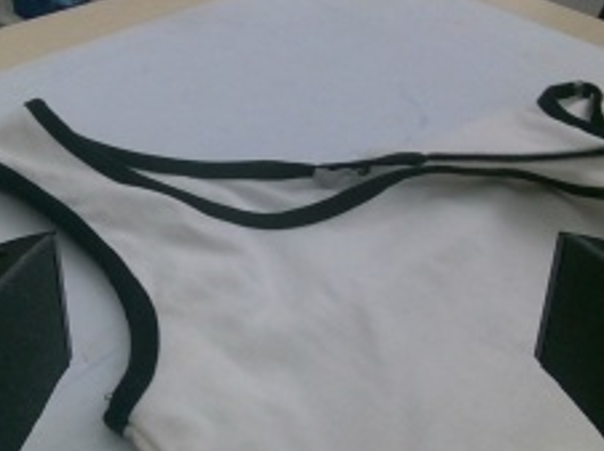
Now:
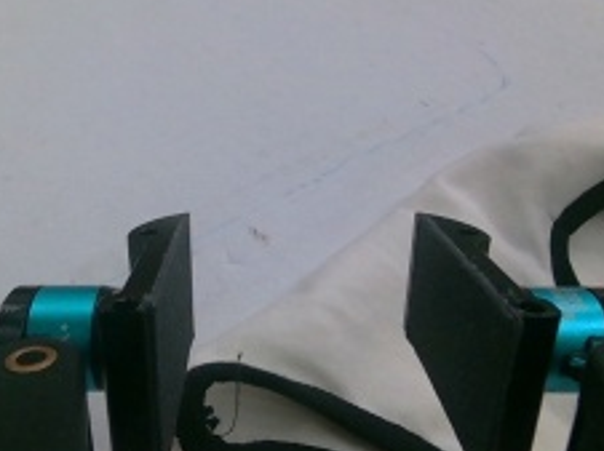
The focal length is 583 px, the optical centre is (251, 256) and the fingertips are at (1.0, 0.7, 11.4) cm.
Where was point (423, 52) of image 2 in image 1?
[352, 101]
